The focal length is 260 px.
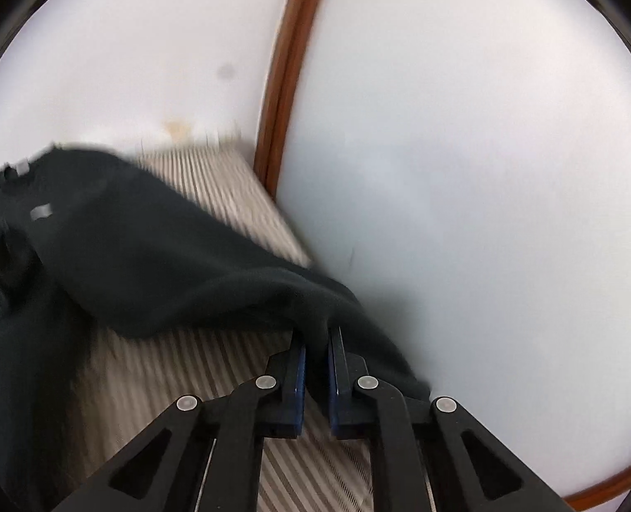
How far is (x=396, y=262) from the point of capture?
316 mm

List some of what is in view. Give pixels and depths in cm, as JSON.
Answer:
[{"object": "mattress", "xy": [311, 474], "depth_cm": 11.8}]

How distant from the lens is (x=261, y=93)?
0.450 m

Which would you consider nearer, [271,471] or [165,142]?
[271,471]

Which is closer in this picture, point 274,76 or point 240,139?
point 274,76

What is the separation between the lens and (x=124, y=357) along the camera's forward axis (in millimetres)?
138

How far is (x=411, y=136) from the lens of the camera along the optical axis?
25.4 cm

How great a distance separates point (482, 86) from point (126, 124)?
21.75 inches

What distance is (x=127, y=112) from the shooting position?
1.063 ft

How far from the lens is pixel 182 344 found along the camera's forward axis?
16.4cm

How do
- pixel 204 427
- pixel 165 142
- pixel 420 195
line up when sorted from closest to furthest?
pixel 204 427
pixel 420 195
pixel 165 142

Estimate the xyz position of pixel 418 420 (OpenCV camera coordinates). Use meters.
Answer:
(0.031, 0.049, 0.060)

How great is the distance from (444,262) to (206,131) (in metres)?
0.441

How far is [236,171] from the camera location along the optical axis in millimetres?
380

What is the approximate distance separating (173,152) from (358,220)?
340mm

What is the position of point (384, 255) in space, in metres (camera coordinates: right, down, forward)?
(0.091, -0.001, 0.332)

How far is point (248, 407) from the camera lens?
0.061 m

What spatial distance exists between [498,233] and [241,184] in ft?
1.080
